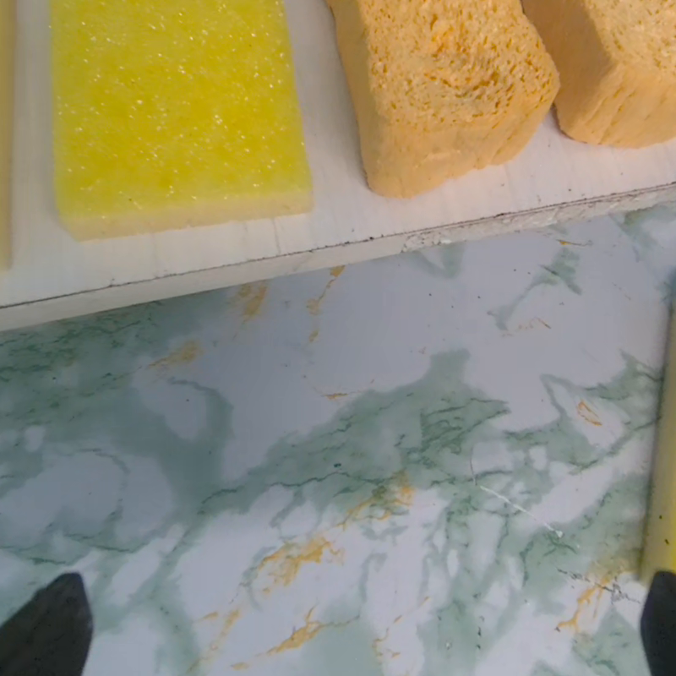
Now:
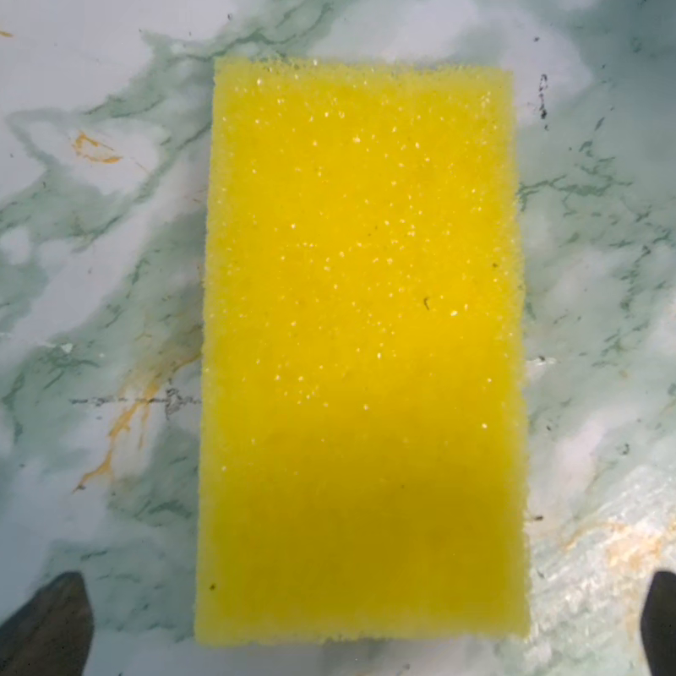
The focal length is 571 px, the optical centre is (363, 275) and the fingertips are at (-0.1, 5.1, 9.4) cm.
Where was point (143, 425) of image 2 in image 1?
[597, 602]
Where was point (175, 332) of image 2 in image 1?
[621, 547]
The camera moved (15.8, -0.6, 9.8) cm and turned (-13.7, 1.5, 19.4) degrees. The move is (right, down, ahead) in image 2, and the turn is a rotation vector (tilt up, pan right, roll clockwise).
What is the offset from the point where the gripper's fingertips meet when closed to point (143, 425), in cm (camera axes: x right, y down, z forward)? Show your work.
Match in image 1: (597, 602)
Lens distortion: small
Without the rotation = (597, 602) rotated by (13.7, -1.5, -19.4) degrees = (626, 358)
Parallax in x = 626 − 143 = 483 px
Pixels from centre = 626 − 363 = 263 px
Depth = (focal length × move right − pixels from centre × move ahead) / parallax = (571 × 15.8 − 263 × 9.8) / 483 = (9021.8 − 2577.4) / 483 = 6444.4 / 483 = 13.3 cm
Right of the camera ≈ -5.2 cm
Down from the camera ≈ 3.3 cm
From the fingertips = (right, down, depth) − fingertips = (-5.2, 3.3, 13.3) − (-0.1, 5.1, 9.4) = (-5.1, -1.8, 3.9) cm
Is that point where the fingertips would close? no
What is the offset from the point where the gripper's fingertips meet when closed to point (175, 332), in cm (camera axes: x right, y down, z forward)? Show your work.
Match in image 1: (621, 547)
Lens distortion: small
Without the rotation = (621, 547) rotated by (13.7, -1.5, -19.4) degrees = (636, 306)
Parallax in x = 636 − 175 = 461 px
Pixels from centre = 636 − 363 = 273 px
Depth = (focal length × move right − pixels from centre × move ahead) / parallax = (571 × 15.8 − 273 × 9.8) / 461 = (9021.8 − 2675.4) / 461 = 6346.4 / 461 = 13.8 cm
Right of the camera = (x − centre x) × depth / focal length = (175 − 363) × 13.8 / 571 = -4.5 cm
Down from the camera = (y − centre y) × depth / focal length = (332 − 275) × 13.8 / 571 = 1.4 cm
From the fingertips = (right, down, depth) − fingertips = (-4.5, 1.4, 13.8) − (-0.1, 5.1, 9.4) = (-4.4, -3.7, 4.4) cm
Is that point where the fingertips would close? no
